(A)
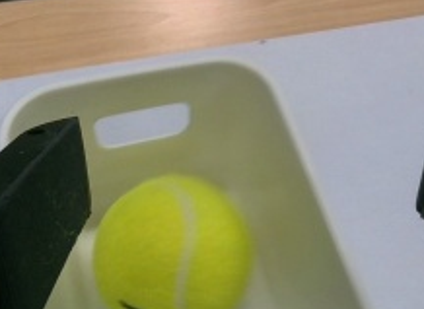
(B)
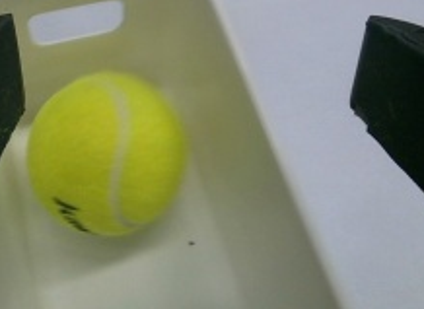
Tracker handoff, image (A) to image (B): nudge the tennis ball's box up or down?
up
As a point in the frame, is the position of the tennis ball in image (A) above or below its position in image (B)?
below
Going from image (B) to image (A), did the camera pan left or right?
left
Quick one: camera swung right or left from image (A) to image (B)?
right
